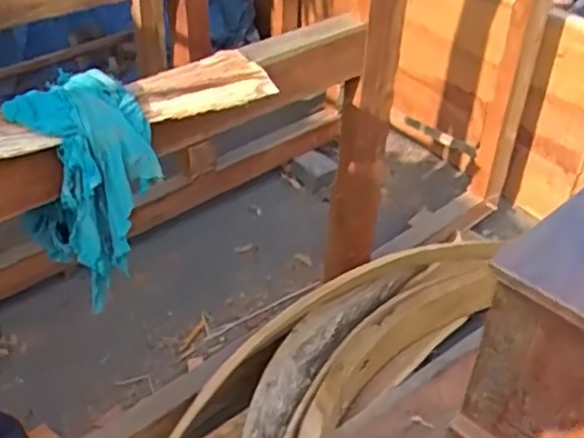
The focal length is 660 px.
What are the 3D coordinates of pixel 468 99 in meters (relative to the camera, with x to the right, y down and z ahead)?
(0.689, -0.467, 2.576)

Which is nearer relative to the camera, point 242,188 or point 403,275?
point 403,275

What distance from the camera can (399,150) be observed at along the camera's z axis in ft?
8.931

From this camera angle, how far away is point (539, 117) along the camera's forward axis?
2220 millimetres

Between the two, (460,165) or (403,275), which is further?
(460,165)

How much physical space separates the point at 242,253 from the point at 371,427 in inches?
33.20

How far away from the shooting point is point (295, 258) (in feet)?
7.508

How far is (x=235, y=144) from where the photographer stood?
7.671ft

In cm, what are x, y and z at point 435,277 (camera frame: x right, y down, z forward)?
(41.0, 16.7, 188.2)

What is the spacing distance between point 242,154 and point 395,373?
41.04 inches

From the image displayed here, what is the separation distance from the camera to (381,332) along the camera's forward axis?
1.661m

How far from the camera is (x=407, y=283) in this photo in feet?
6.108

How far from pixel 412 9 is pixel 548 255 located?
6.835 feet

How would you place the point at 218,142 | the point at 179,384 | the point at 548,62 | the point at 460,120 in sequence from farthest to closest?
the point at 460,120
the point at 218,142
the point at 548,62
the point at 179,384

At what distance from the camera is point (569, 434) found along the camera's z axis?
0.465 meters

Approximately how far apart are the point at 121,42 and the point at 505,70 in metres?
1.624

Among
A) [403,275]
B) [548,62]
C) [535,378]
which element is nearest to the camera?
[535,378]

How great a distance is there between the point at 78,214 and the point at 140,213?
1.309 metres

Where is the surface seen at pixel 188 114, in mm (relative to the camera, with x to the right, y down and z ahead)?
(-157, -158, 1001)

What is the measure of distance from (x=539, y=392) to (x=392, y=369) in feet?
4.259

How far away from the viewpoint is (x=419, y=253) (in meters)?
1.765

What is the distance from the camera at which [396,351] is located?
1748 mm

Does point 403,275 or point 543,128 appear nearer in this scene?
point 403,275
